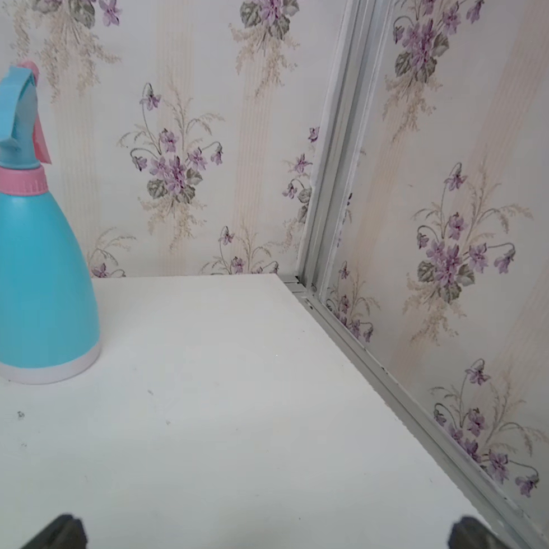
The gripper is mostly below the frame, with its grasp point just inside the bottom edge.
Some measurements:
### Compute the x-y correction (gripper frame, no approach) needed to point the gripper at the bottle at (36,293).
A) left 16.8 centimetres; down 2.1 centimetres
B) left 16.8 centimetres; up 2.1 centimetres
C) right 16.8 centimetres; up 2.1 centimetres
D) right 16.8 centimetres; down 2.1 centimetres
A)

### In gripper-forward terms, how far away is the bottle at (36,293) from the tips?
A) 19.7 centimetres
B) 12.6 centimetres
A)

